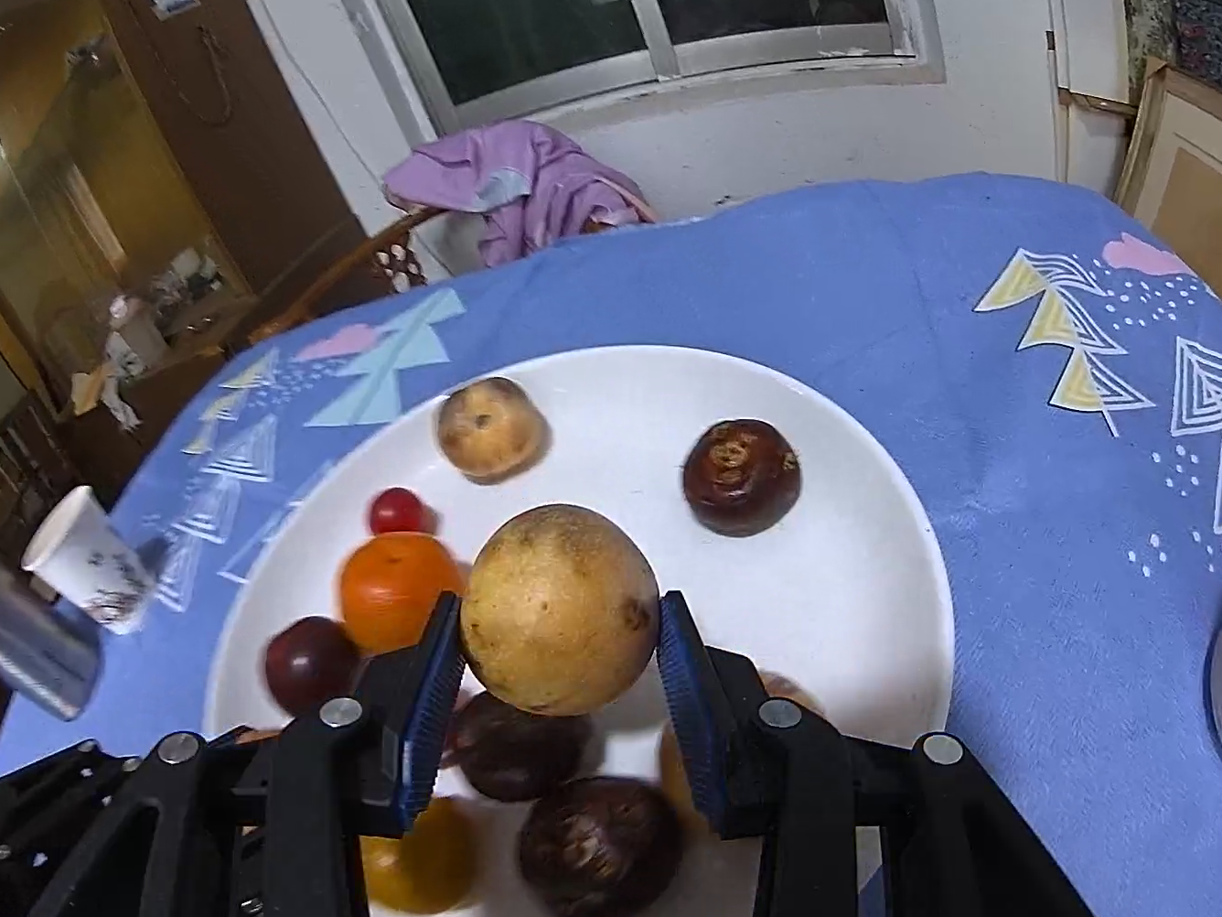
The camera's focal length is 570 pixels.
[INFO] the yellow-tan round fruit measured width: 0.039 m
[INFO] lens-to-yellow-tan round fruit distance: 0.102 m
